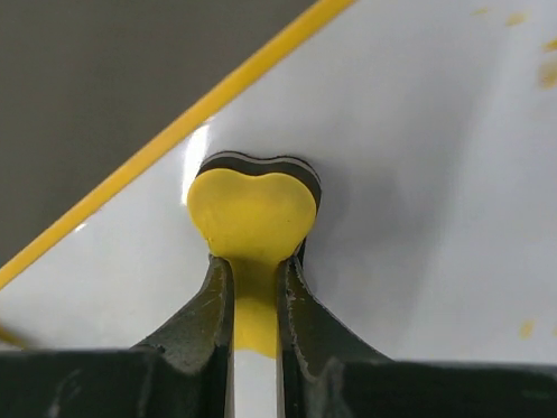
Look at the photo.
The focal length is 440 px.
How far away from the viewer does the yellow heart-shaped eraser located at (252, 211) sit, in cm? Around 12.8 centimetres.
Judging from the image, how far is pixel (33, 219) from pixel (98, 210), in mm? Best guess: 293 millimetres.
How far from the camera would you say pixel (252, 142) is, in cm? Looks like 13.9 centimetres.
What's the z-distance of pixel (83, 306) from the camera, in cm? 17.3 centimetres from the camera.
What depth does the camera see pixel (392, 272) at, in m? Depth: 0.160 metres.
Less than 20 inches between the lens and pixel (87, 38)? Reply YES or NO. YES
